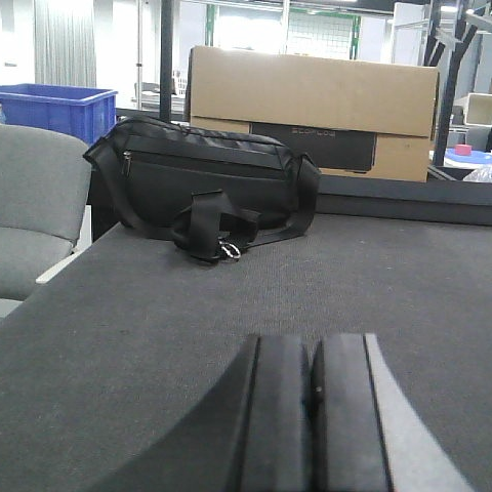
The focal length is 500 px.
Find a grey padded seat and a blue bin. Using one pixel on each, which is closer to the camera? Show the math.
Grey padded seat: at (26, 204), depth ~ 110.3 cm
Blue bin: at (47, 108), depth ~ 132.0 cm
Comparison: 110.3 < 132.0
Closer: grey padded seat
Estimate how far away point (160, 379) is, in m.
0.405
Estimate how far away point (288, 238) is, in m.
0.790
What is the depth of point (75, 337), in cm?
45.9
